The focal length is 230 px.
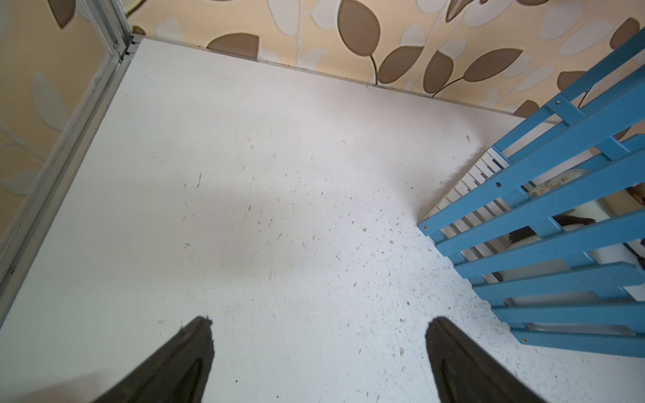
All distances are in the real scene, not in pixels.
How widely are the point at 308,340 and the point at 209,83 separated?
0.40 meters

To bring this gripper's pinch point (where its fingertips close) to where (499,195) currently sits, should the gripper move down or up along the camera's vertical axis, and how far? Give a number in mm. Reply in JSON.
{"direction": "up", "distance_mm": 55}

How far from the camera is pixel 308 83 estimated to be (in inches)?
17.65

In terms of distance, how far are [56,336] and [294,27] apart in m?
0.51

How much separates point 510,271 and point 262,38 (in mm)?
551

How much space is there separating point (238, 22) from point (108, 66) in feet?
0.76

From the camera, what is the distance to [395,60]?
491 millimetres

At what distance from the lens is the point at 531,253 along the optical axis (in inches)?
9.66

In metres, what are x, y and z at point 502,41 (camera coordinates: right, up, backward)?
(0.386, 0.317, -0.479)

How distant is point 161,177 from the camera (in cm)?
29.3

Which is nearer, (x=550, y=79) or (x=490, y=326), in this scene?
(x=490, y=326)

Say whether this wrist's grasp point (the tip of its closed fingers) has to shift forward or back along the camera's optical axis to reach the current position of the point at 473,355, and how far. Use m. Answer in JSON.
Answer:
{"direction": "back", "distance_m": 0.024}

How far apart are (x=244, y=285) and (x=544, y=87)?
2.711ft

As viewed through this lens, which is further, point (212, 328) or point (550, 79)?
point (550, 79)

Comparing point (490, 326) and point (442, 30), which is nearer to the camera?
point (490, 326)

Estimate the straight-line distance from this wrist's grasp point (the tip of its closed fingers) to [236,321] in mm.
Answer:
192

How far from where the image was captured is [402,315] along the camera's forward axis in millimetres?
294

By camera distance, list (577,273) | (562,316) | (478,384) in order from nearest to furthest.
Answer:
(478,384), (577,273), (562,316)

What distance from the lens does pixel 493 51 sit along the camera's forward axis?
49.4 centimetres

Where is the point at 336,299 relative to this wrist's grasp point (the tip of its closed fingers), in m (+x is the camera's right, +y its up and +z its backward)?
(0.018, -0.065, -0.187)

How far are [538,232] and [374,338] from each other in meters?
0.21

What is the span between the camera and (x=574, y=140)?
0.18 meters

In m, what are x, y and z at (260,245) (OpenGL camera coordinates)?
(-0.079, -0.055, -0.287)

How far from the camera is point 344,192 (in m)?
0.35

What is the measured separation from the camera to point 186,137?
0.33m

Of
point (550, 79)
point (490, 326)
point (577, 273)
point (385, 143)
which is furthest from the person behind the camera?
point (550, 79)

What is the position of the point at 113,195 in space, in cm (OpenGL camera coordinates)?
(-25.1, 0.5, -27.0)
